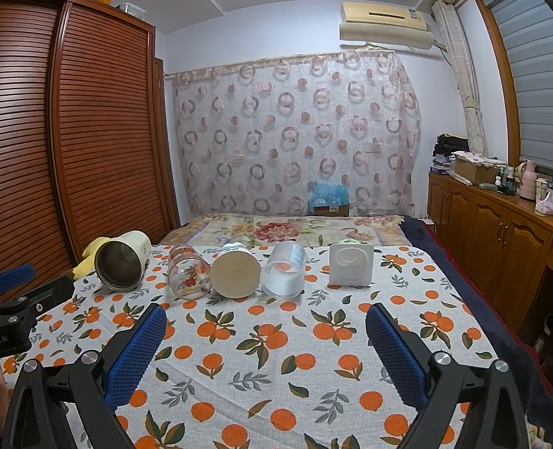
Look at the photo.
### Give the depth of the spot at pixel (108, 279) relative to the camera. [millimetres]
approx. 350 mm

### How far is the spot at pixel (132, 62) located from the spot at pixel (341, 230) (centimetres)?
approx. 156.4 cm

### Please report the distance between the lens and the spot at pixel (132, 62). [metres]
approx. 0.989 m

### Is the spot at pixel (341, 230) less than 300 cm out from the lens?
yes

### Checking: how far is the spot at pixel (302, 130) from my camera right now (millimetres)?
approx. 2083 mm

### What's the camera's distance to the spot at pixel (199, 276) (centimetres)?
approx. 38.9 cm

